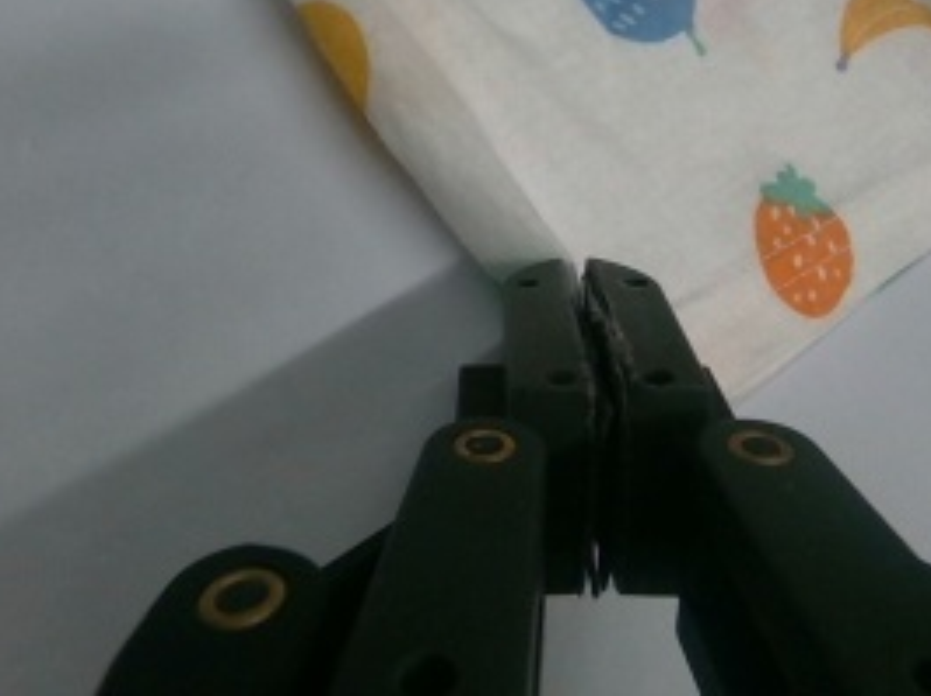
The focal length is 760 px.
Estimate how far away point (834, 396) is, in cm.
13.9
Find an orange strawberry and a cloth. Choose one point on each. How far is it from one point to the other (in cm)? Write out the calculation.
Orange strawberry: pixel (803, 246), depth ≈ 14.4 cm
Cloth: pixel (663, 89), depth ≈ 14.3 cm
Gap in the image plane ≈ 4.0 cm
Depth gap = 14.4 - 14.3 = 0.1 cm
Distance = √(gap in the image plane² + depth gap²) = √(4.0² + 0.1²) = 4.0 cm
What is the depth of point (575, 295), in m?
0.096
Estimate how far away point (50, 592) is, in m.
0.083
